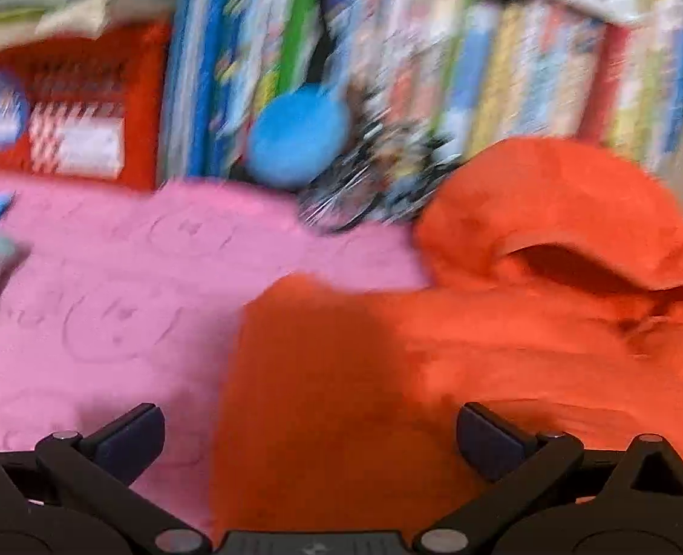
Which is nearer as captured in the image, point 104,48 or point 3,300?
point 3,300

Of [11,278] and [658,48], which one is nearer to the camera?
[11,278]

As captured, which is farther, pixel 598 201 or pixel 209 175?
pixel 209 175

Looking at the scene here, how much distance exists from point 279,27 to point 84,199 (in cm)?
19.7

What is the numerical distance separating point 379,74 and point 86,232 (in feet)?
0.810

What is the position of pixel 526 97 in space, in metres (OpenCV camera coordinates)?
(0.156, -0.152, 0.339)

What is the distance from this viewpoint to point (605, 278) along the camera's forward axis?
25.7 centimetres

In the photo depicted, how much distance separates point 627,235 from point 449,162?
0.535 ft

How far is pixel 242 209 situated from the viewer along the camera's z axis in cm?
33.3

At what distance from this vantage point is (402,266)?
31.5cm

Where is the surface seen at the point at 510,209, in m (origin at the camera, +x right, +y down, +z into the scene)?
(0.093, -0.038, 0.235)

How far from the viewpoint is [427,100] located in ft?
1.133

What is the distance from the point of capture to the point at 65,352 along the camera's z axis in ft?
0.595

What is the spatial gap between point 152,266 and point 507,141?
0.837 ft

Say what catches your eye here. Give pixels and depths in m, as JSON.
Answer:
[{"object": "pink towel", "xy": [86, 296], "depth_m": 0.217}]

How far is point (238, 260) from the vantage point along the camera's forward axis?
10.97 inches

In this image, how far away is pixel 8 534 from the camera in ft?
0.150

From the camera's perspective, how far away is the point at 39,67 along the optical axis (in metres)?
0.280
